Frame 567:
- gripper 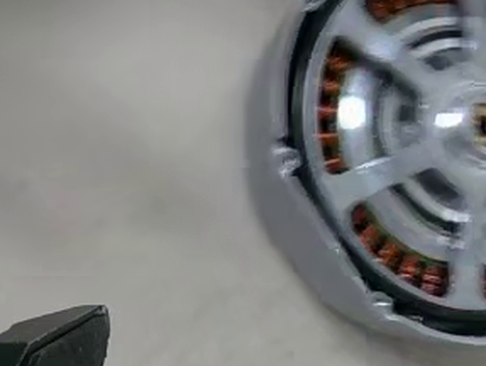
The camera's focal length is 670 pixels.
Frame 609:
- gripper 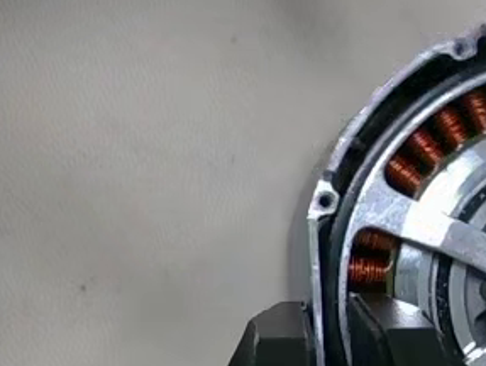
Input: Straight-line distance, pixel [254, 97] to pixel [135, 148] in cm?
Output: 2.5
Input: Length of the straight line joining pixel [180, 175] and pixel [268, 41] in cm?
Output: 3.2
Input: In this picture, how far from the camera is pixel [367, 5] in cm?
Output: 14.2
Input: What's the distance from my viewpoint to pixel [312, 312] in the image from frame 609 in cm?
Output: 10.7
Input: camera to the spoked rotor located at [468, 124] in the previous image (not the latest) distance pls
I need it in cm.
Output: 15.2
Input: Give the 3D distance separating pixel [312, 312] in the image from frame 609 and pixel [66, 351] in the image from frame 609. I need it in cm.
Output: 4.4
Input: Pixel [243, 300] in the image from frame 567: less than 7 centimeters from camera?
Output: no
